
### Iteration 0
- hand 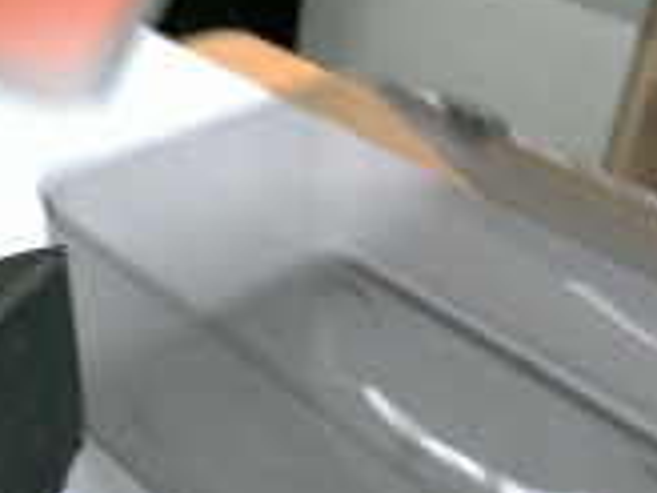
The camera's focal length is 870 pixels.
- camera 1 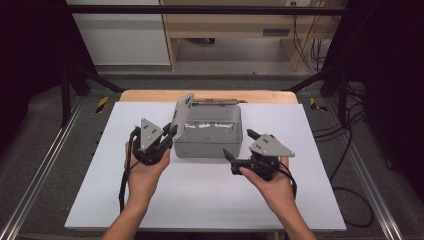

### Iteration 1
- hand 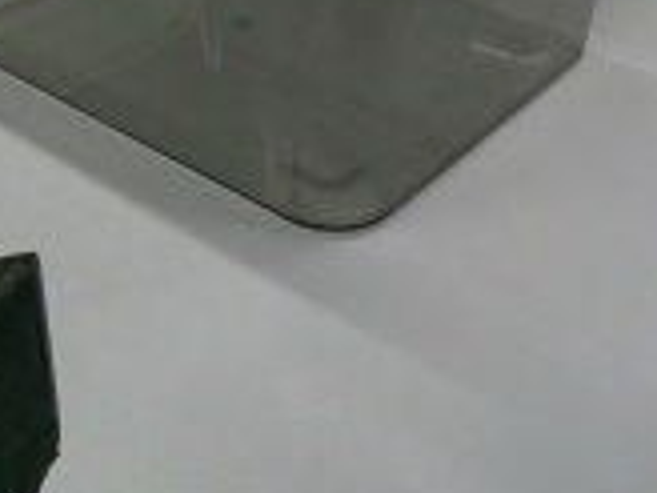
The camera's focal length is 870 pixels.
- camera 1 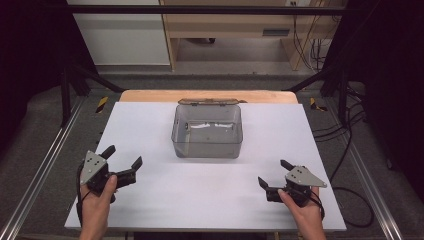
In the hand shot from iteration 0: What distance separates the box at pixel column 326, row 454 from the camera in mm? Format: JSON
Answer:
{"result_mm": 222}
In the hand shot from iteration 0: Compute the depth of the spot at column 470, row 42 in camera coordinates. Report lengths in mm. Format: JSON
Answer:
{"result_mm": 1640}
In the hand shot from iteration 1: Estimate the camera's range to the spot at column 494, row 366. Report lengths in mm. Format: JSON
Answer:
{"result_mm": 208}
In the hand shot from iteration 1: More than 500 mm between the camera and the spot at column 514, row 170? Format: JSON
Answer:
{"result": false}
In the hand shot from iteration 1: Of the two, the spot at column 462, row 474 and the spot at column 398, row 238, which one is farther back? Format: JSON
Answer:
{"result": "spot at column 398, row 238"}
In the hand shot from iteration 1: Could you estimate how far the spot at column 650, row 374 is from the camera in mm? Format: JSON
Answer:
{"result_mm": 207}
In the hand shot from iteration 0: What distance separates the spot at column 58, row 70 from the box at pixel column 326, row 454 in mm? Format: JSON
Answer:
{"result_mm": 120}
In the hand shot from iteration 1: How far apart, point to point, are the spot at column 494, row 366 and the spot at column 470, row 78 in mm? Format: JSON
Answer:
{"result_mm": 89}
